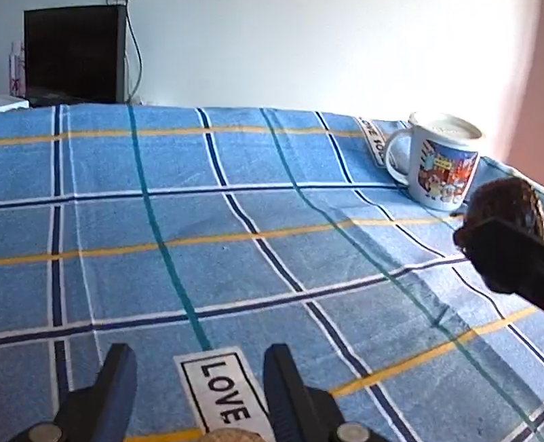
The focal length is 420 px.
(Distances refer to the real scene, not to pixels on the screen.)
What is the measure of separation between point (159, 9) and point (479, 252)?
166.7 cm

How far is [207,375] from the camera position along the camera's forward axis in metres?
0.197

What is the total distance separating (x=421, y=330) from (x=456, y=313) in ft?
0.134

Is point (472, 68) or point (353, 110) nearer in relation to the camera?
point (472, 68)

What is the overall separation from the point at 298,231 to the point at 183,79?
1.343 metres

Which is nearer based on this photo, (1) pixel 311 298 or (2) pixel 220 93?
(1) pixel 311 298

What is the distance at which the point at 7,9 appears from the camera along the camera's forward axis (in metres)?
1.988

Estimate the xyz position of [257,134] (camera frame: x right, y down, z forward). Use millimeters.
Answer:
(-14, -95, 450)

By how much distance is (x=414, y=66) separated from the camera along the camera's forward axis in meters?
1.099

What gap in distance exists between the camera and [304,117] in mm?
495

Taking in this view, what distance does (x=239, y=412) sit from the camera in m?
0.181

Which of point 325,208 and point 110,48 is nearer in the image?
point 325,208

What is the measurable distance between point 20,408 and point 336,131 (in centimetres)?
45.0

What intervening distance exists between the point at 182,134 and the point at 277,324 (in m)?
0.245

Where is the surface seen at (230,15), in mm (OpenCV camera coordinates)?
(-118, -722, 1327)

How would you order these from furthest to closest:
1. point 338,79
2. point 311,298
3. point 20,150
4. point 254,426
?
1. point 338,79
2. point 20,150
3. point 311,298
4. point 254,426

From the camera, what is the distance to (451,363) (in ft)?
0.759

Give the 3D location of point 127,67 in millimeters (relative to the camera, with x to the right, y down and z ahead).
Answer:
(-595, -669, 1616)

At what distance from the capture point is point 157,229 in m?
0.312

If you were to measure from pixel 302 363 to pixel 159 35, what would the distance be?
1.590 metres

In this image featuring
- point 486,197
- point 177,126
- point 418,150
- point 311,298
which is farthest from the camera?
point 418,150

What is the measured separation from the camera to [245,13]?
1.300 m

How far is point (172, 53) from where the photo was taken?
1.503 metres
